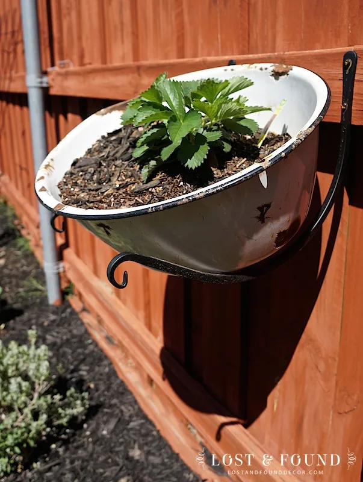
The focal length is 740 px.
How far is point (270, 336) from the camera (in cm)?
119.9
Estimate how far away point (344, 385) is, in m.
1.040
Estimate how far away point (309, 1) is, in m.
0.958
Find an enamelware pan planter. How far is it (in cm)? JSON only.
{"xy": [223, 203], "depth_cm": 82.6}
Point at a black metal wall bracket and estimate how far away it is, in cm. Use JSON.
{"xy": [294, 246], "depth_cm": 94.9}
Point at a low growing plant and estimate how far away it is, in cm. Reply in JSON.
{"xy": [188, 120], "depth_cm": 88.0}
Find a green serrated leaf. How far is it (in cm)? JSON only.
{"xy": [173, 96], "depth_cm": 90.0}
